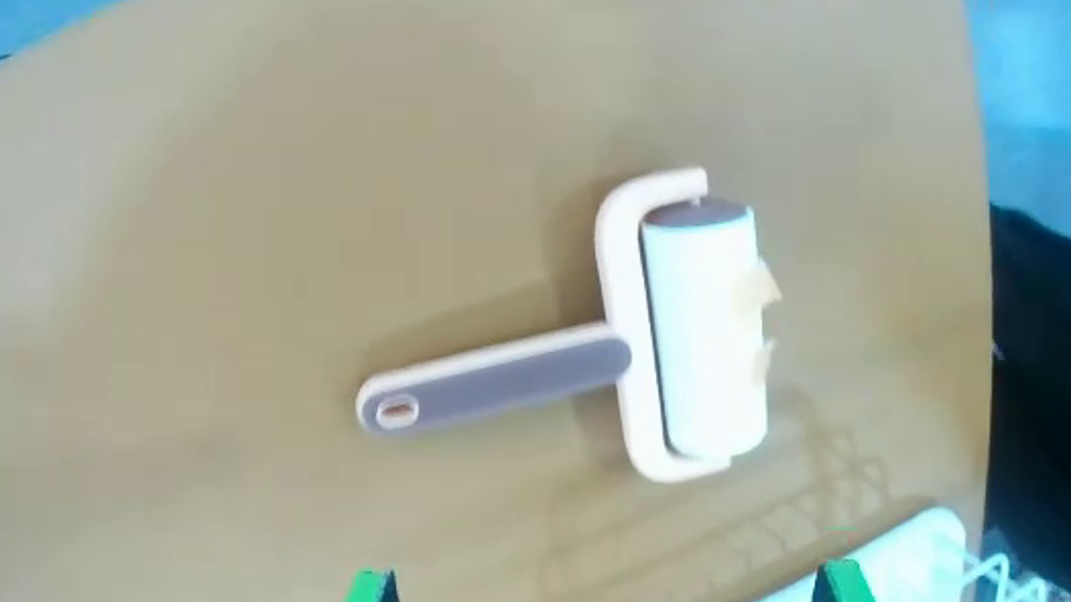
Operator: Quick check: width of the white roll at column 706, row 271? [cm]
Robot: roughly 4.2 cm
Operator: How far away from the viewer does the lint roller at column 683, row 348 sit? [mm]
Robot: roughly 290 mm
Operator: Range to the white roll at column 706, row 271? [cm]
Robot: roughly 27.1 cm
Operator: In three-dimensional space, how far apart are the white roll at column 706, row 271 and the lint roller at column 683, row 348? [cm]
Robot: roughly 3.4 cm
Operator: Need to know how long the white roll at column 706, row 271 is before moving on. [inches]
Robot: roughly 4.2 in
